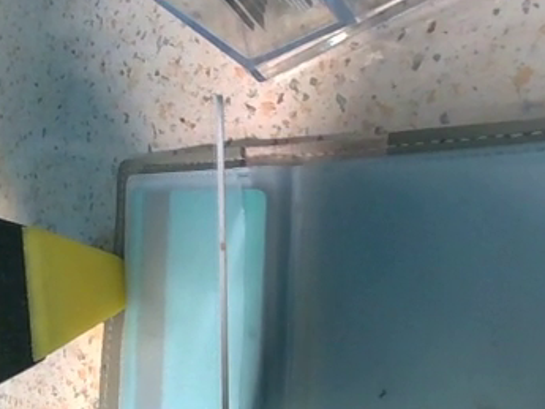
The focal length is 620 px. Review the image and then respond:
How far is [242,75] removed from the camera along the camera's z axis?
0.162 metres

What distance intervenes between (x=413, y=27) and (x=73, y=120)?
0.456 feet

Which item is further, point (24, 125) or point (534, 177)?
point (24, 125)

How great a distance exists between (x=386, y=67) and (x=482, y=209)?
0.120 feet

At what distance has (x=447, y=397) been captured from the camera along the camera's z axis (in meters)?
0.119

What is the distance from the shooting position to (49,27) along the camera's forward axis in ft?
0.789

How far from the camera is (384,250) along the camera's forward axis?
0.130 meters

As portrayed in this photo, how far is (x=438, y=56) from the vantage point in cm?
12.4

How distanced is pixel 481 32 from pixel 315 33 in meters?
0.040

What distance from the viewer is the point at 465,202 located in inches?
4.68

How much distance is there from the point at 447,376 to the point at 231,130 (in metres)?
0.082

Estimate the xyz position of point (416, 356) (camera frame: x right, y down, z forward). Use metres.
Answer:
(0.028, 0.030, 0.124)

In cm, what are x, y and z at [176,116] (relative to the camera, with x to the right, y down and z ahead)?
(-2.8, -2.6, 18.1)

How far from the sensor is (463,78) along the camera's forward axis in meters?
0.121

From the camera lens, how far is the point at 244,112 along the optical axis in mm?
161

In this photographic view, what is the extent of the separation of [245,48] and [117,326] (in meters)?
0.096

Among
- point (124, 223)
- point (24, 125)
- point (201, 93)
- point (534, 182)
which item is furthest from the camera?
point (24, 125)

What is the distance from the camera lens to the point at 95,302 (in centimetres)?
16.8

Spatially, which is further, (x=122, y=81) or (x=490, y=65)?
(x=122, y=81)

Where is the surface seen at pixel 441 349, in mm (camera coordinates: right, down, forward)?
(32, 28, 120)

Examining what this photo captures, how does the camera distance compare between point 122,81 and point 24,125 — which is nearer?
point 122,81

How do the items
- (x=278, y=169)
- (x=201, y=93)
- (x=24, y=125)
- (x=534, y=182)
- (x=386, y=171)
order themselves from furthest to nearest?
(x=24, y=125)
(x=201, y=93)
(x=278, y=169)
(x=386, y=171)
(x=534, y=182)
